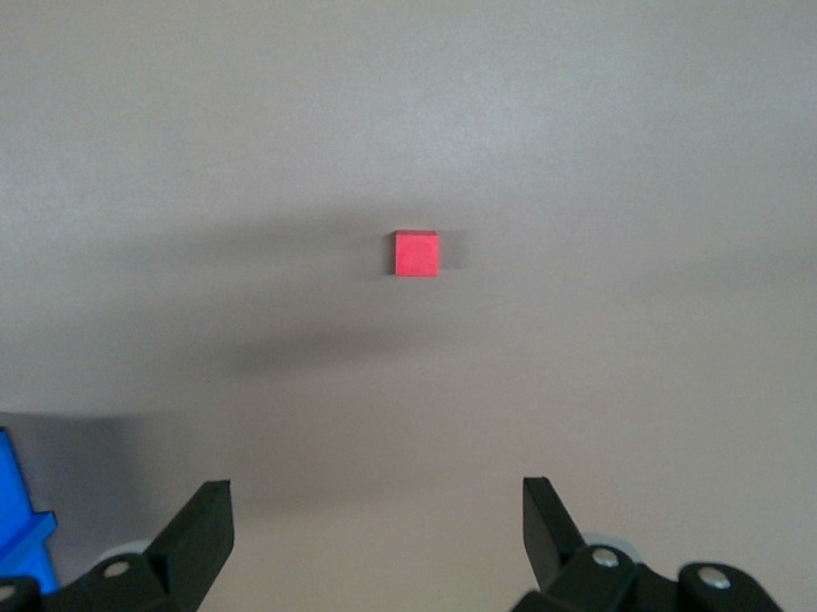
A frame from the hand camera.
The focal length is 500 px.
how far forward must the claw go to be level with the red cube Answer: Approx. 26.0 centimeters.
So if I just push forward from here, do I pass within 4 centimeters of the red cube? (Y/N) Answer: N
